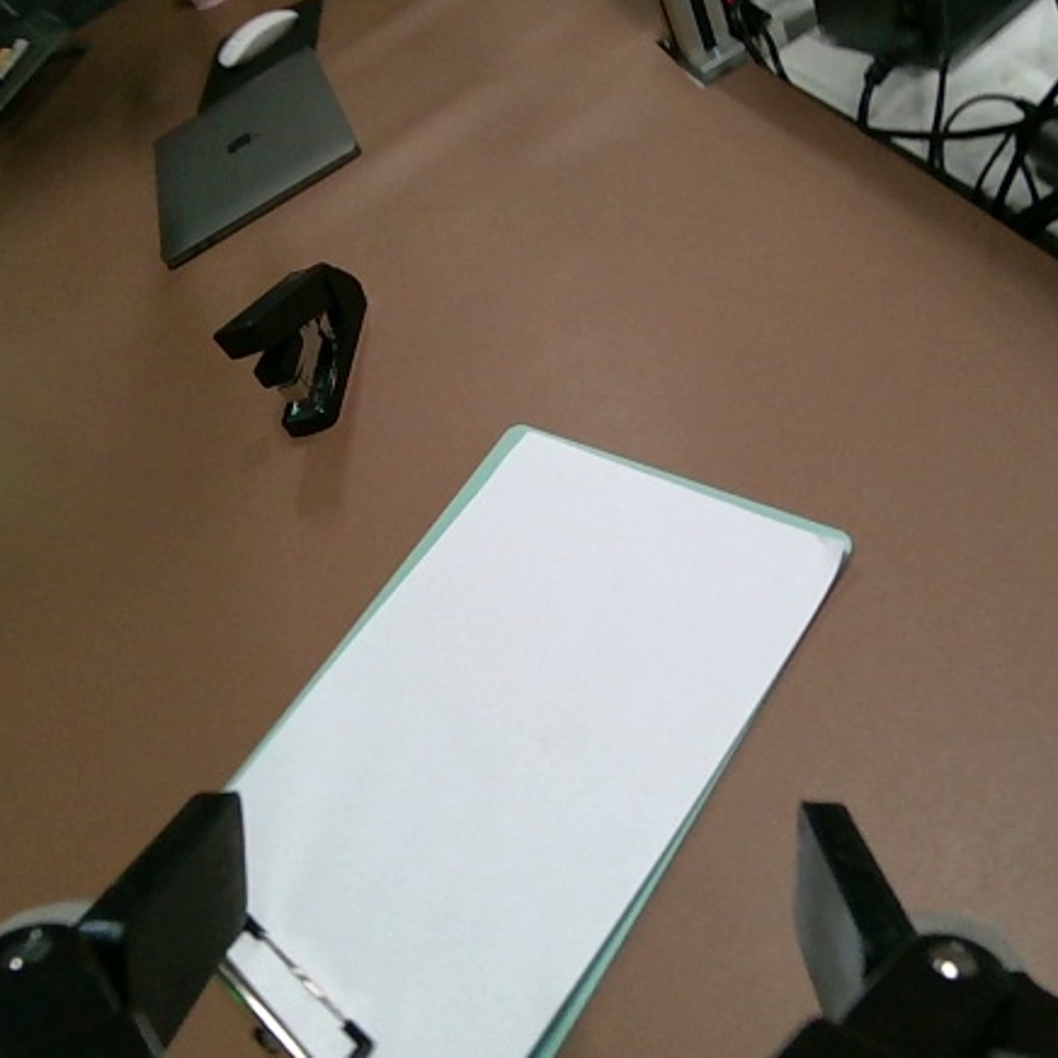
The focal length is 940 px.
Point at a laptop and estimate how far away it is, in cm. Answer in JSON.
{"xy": [275, 134], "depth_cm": 95.8}
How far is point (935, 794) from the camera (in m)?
0.345
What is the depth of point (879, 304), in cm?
50.9
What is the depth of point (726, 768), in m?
0.381
